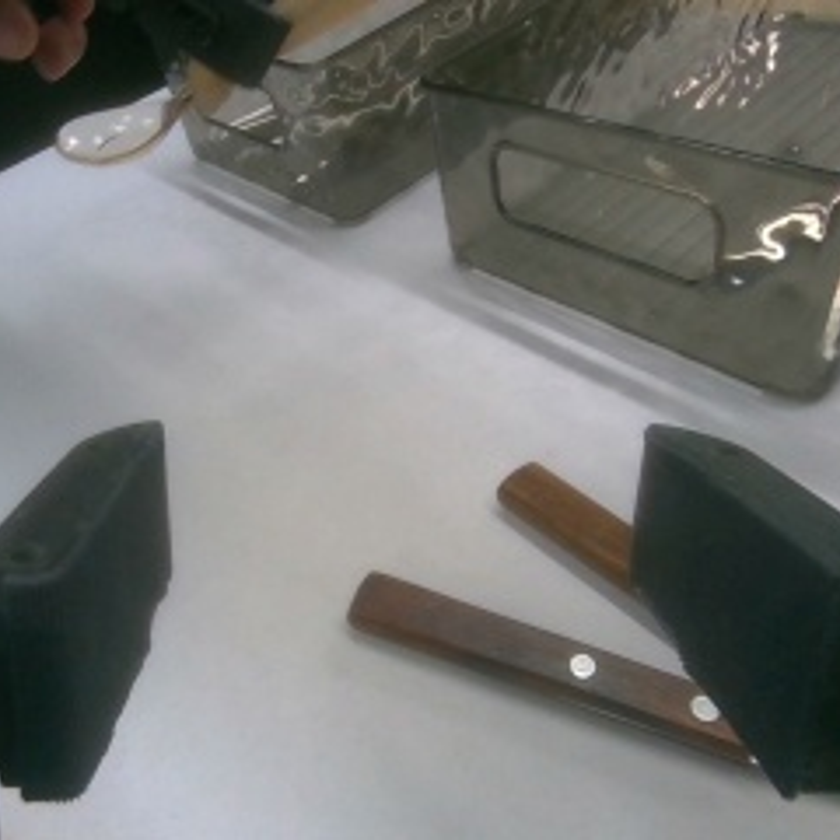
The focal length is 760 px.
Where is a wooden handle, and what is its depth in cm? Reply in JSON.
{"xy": [407, 614], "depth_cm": 19.9}
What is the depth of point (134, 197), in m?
0.429
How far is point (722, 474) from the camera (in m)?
0.084
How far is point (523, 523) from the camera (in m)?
0.222
